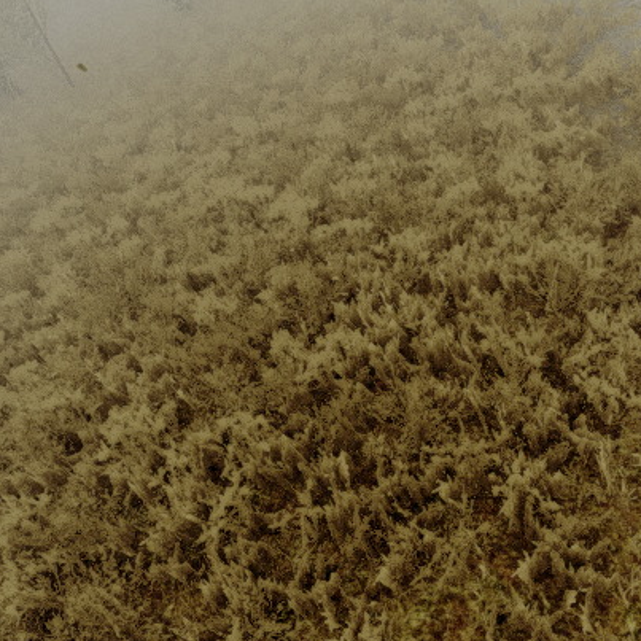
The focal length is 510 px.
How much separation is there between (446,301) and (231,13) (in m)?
19.4

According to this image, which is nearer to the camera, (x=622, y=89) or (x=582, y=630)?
(x=582, y=630)

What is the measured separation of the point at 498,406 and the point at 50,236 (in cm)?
849

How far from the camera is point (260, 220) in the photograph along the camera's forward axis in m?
7.29

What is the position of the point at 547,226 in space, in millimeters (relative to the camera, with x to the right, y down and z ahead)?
(2449, -1026, 5562)

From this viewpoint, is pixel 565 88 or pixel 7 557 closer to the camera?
pixel 7 557

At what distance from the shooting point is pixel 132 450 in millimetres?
4647

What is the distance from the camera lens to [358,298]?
5.33m

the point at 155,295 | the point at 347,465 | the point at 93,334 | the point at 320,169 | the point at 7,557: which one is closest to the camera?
the point at 347,465

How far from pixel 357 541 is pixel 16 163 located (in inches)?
555

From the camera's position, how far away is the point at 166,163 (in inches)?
377

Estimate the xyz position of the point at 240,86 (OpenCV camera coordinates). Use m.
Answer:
(-1.87, -5.47, 11.65)

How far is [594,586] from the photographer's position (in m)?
3.11

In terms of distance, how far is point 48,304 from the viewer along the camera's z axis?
6921mm

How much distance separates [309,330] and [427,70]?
6.30 m

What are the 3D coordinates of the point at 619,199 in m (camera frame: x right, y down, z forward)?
(2.88, -1.18, 4.99)

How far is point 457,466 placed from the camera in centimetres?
360

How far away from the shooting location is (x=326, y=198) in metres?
6.99

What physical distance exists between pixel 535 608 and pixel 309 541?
4.82 ft

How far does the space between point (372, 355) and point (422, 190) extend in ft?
9.32

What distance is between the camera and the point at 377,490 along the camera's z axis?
3.77 metres

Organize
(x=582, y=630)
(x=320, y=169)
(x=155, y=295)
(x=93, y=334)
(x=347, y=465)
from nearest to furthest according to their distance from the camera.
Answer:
(x=582, y=630) → (x=347, y=465) → (x=155, y=295) → (x=93, y=334) → (x=320, y=169)

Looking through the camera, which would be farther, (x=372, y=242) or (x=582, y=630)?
(x=372, y=242)
